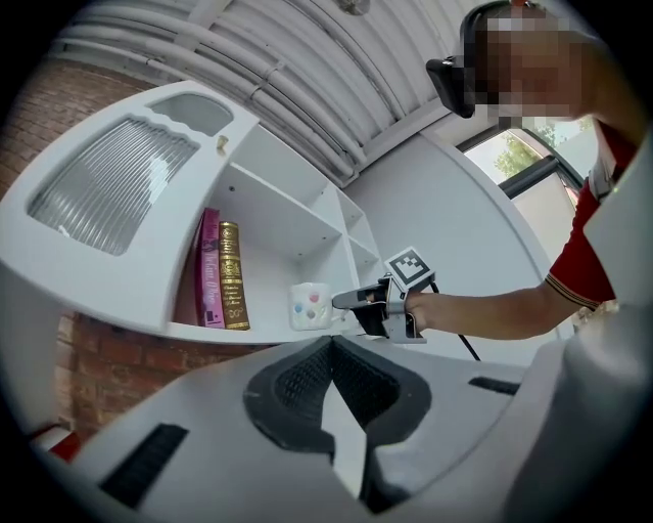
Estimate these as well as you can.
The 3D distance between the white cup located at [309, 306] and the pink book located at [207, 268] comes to 196 mm.
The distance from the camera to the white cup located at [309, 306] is 288 mm.
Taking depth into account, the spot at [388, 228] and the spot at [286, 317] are 954 mm apart.
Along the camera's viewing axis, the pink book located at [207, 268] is 229 mm out.
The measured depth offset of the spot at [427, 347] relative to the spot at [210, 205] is 376 mm.
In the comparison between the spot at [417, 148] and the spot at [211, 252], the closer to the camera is the spot at [211, 252].
